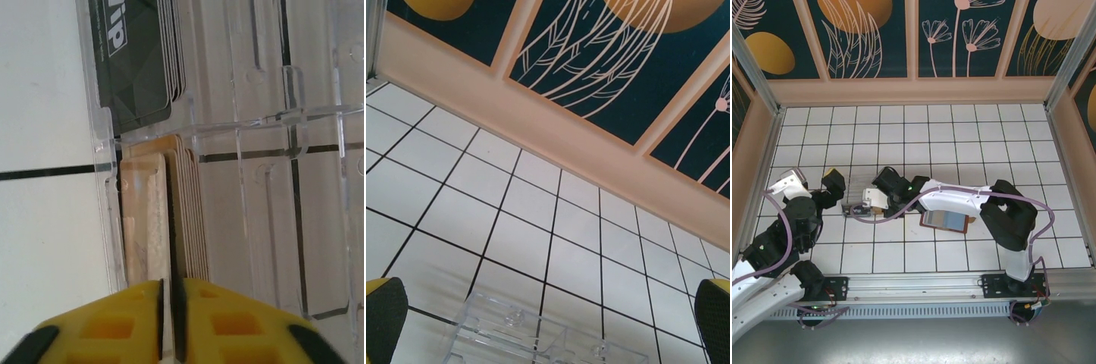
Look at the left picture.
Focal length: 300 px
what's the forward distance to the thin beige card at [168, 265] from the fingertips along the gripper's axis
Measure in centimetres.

Roughly 0.6 centimetres.

